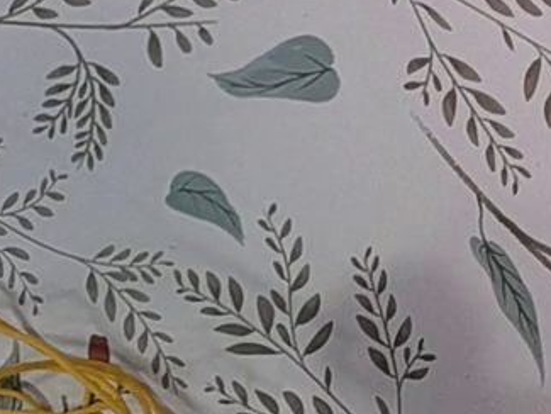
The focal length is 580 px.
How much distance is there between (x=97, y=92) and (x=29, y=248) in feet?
0.152

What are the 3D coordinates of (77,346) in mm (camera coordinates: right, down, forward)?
(-52, 37, 143)

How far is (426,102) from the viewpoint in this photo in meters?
0.143

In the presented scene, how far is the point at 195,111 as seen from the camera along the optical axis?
5.77 inches

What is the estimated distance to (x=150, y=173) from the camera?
146 mm

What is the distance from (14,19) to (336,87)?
0.314ft

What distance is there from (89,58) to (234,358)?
0.294 ft

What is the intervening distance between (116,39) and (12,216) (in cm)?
5.7

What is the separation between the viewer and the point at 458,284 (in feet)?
0.456

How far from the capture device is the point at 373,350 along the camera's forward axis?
0.455ft

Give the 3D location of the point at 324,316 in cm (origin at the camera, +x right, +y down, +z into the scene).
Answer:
(1.2, 2.7, 14.0)

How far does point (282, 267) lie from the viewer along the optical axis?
14.2 centimetres

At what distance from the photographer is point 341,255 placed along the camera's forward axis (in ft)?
0.464

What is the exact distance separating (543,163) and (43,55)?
0.139m

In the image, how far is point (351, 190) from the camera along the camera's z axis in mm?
143

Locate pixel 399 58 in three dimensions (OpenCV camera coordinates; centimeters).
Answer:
(3.3, -3.8, 14.5)

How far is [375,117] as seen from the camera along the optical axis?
14.4 centimetres

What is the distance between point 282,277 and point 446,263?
0.041 meters
